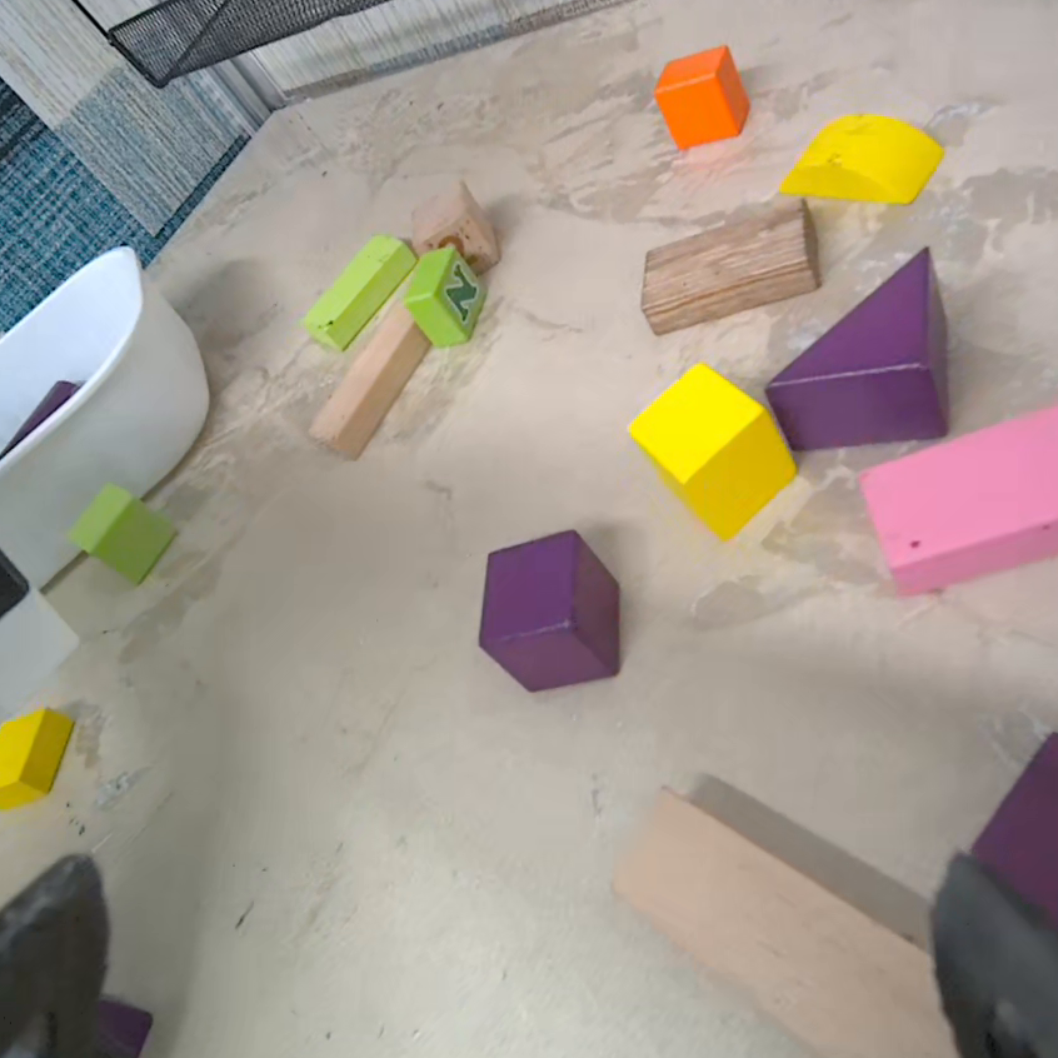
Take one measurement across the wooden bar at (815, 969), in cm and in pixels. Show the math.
Physical size ≈ 2.5 cm
Edges: (776, 1021), (860, 912)
Size in the image = √((860 - 776)² + (1021 - 912)²) = 138 px
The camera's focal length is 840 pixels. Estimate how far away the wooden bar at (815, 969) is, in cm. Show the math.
Distance from the camera = focal length · physical size / size in the image = 840 · 2.5 / 138 = 15.2 cm
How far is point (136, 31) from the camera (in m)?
0.590
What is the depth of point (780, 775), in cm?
20.1
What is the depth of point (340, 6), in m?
0.480
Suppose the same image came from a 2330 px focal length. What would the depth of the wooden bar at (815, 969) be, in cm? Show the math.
Distance from the camera = focal length · physical size / size in the image = 2330 · 2.5 / 138 = 42.2 cm
